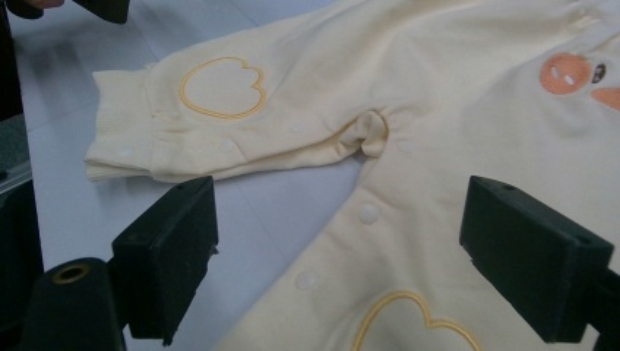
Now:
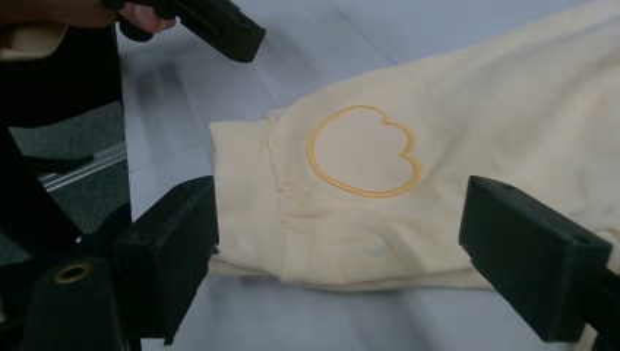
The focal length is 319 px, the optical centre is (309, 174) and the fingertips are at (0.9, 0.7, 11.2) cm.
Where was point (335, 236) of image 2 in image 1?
[197, 143]
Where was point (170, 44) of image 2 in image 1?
[65, 26]
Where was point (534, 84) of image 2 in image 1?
[346, 29]
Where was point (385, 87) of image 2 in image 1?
[247, 42]
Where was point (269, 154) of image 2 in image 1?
[145, 92]
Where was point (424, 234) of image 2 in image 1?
[261, 133]
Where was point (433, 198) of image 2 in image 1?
[269, 109]
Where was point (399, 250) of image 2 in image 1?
[244, 147]
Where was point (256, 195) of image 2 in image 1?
[133, 120]
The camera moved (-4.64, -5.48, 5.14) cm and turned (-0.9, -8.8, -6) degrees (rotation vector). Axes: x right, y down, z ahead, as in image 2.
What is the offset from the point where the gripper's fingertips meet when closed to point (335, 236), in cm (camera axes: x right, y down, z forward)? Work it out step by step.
Match in image 1: (197, 143)
Lens distortion: small
Without the rotation = (197, 143) rotated by (0.9, 8.8, 6) degrees = (253, 131)
Shift in y = 131 - 236 = -105 px
Pixels from centre = 131 - 174 = -43 px
Depth = (focal length * move down - pixels from centre * move ahead) / shift = (319 * (-5.48) - (-43) * 5.14) / (-105) = (-1748.12 - (-221.02)) / (-105) = -1527.1 / (-105) = 14.5 cm
Right of the camera = (x - centre x) * depth / focal length = (335 - 309) * 14.5 / 319 = 1.2 cm
Down from the camera = (y - centre y) * depth / focal length = (236 - 174) * 14.5 / 319 = 2.8 cm
From the fingertips = (right, down, depth) - fingertips = (1.2, 2.8, 14.5) - (0.9, 0.7, 11.2) = (0.3, 2.1, 3.3) cm
Between the fingers? no
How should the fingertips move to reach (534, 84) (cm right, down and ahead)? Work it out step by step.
Match in image 1: (346, 29)
Lens distortion: small
Without the rotation = (346, 29) rotated by (0.9, 8.8, 6) degrees = (413, 25)
Shift in x = 413 - 534 = -121 px
Pixels from centre = 413 - 309 = 104 px
Depth = (focal length * move right - pixels from centre * move ahead) / shift = (319 * (-4.64) - 104 * 5.14) / (-121) = (-1480.16 - 534.56) / (-121) = -2014.72 / (-121) = 16.7 cm
Right of the camera = (x - centre x) * depth / focal length = (534 - 309) * 16.7 / 319 = 11.8 cm
Down from the camera = (y - centre y) * depth / focal length = (84 - 174) * 16.7 / 319 = -4.7 cm
From the fingertips = (right, down, depth) - fingertips = (11.8, -4.7, 16.7) - (0.9, 0.7, 11.2) = (10.9, -5.4, 5.5) cm
Between the fingers? no
